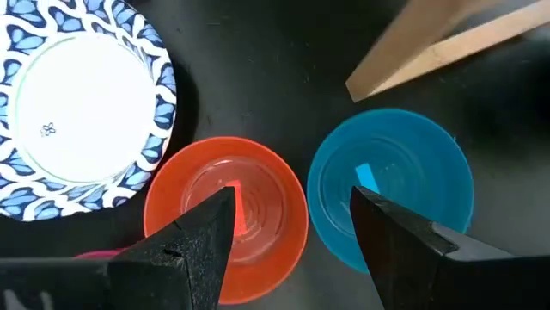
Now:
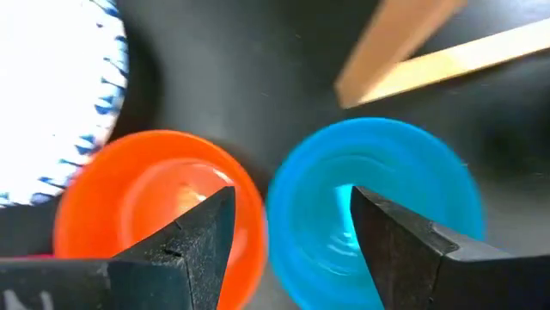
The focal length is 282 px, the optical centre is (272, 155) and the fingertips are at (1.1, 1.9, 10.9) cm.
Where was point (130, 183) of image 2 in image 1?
[188, 183]
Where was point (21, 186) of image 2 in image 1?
[104, 193]
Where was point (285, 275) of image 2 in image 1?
[328, 241]
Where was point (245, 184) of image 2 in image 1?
[283, 172]
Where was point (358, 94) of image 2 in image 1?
[369, 91]
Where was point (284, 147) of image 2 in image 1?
[311, 139]
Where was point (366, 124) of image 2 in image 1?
[377, 115]
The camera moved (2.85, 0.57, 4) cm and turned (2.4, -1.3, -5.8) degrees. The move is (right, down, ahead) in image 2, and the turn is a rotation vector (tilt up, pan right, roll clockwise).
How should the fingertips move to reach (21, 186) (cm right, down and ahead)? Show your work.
Match in image 1: (104, 193)
Lens distortion: small
With the camera's turn undone = (104, 193) rotated by (-2.4, 1.3, 5.8) degrees = (108, 188)
Disparity in x = 108 − 21 = 87 px
Pixels from centre = 108 − 272 = -164 px
Depth = (focal length × move right − pixels from centre × move ahead) / disparity = (282 × 2.85 − (-164) × 4) / 87 = (803.7 − (-656)) / 87 = 1459.7 / 87 = 16.8 cm
Right of the camera ≈ -15.2 cm
Down from the camera ≈ 1.9 cm
From the fingertips = (right, down, depth) − fingertips = (-15.2, 1.9, 16.8) − (1.1, 1.9, 10.9) = (-16.3, 0.0, 5.9) cm
Between the fingers? no
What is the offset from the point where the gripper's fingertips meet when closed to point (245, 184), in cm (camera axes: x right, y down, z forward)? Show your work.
Match in image 1: (283, 172)
Lens distortion: small
With the camera's turn undone = (283, 172) rotated by (-2.4, 1.3, 5.8) degrees = (287, 185)
Disparity in x = 287 − 245 = 42 px
Pixels from centre = 287 − 272 = 15 px
Depth = (focal length × move right − pixels from centre × move ahead) / disparity = (282 × 2.85 − 15 × 4) / 42 = (803.7 − 60) / 42 = 743.7 / 42 = 17.7 cm
Right of the camera = (x − centre x) × depth / focal length = (245 − 272) × 17.7 / 282 = -1.7 cm
Down from the camera = (y − centre y) × depth / focal length = (184 − 155) × 17.7 / 282 = 1.8 cm
From the fingertips = (right, down, depth) − fingertips = (-1.7, 1.8, 17.7) − (1.1, 1.9, 10.9) = (-2.8, -0.1, 6.8) cm
Between the fingers? no
